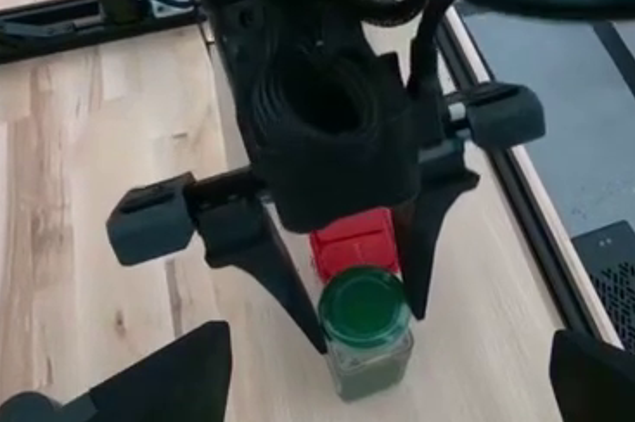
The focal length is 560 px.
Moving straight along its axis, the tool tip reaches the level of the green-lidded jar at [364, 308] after 6 in.
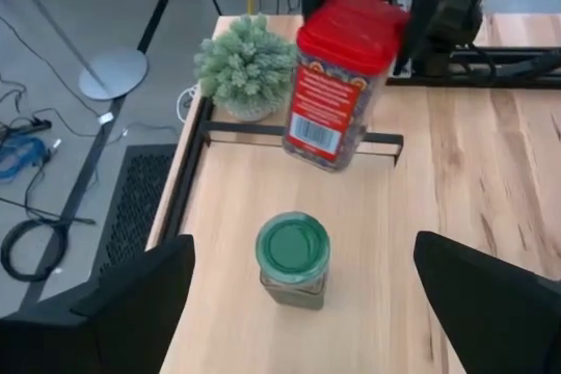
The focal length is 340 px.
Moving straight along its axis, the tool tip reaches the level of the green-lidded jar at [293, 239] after 3 in.
